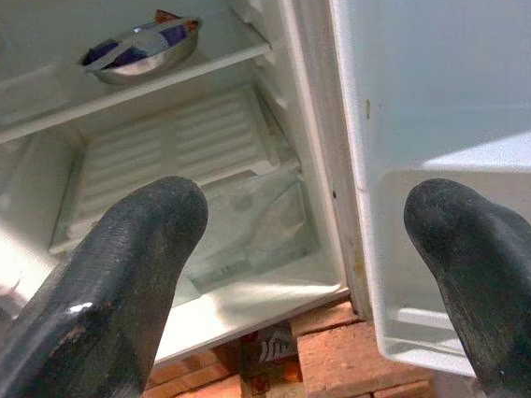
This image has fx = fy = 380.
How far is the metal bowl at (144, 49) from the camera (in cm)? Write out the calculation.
Real span: about 15.0 cm
Opposite edges: (97, 77), (199, 18)
Apparent span = sqrt((199 - 97)^2 + (77 - 18)^2) = 118 px
Depth = focal length * real span / apparent span = 380 * 15.0 / 118 = 48.3 cm
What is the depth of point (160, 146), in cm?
65.1
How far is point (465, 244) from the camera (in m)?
0.08
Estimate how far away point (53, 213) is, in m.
0.59
